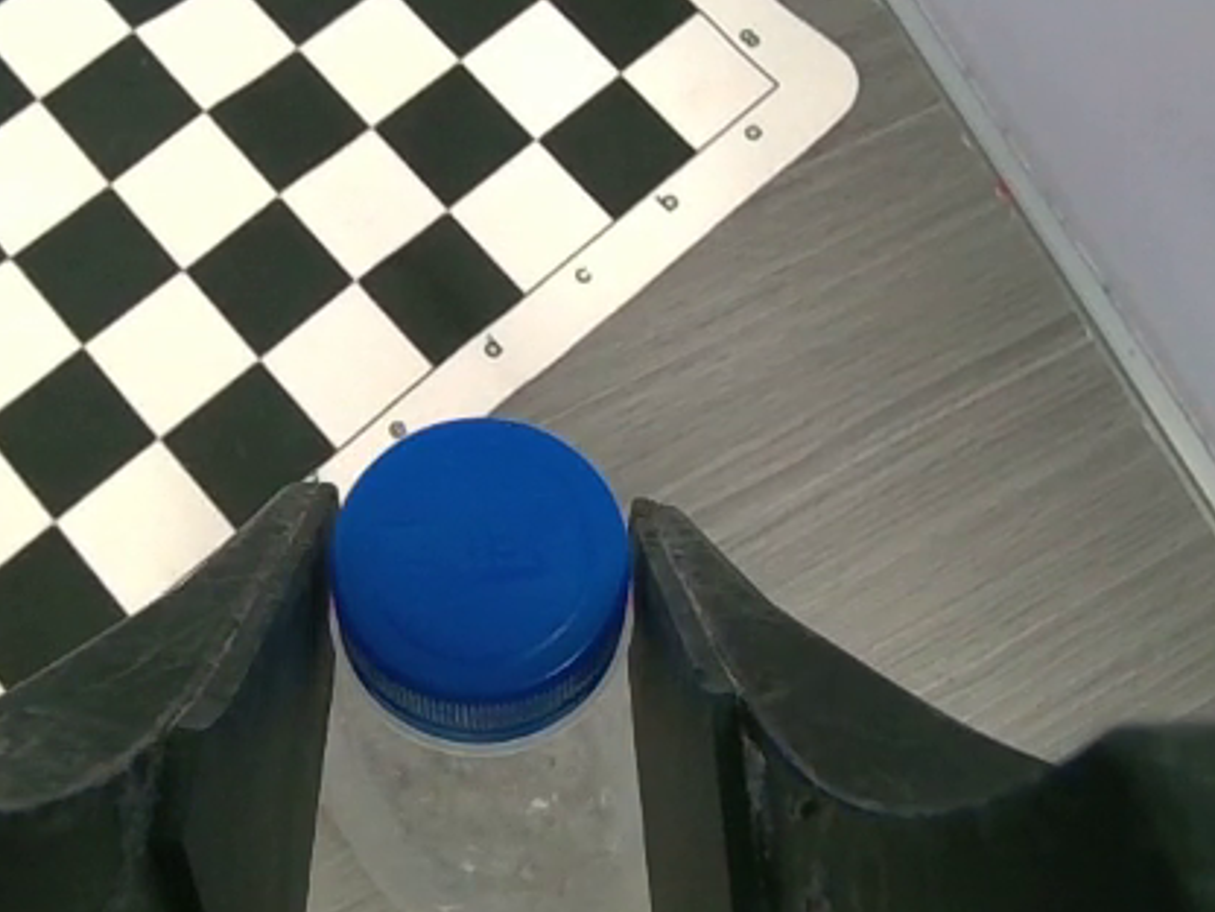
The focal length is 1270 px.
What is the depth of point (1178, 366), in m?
0.394
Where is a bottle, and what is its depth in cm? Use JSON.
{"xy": [460, 819], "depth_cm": 33.9}
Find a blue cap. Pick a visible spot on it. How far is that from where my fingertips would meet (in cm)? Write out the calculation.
Where the fingertips would meet: pixel (480, 530), depth ~ 14.9 cm
Blue cap: pixel (477, 551), depth ~ 12.8 cm
Ahead = object depth - fingertip depth = 12.8 - 14.9 = -2.1 cm
Right of the fingertips ~ 0.0 cm
Down from the fingertips ~ 0.0 cm
Total distance = sqrt(ahead**2 + right**2 + down**2) = sqrt((-2.1)**2 + 0.0**2 + 0.0**2) = 2.1 cm
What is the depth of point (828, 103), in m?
0.410
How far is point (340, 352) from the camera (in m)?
0.376
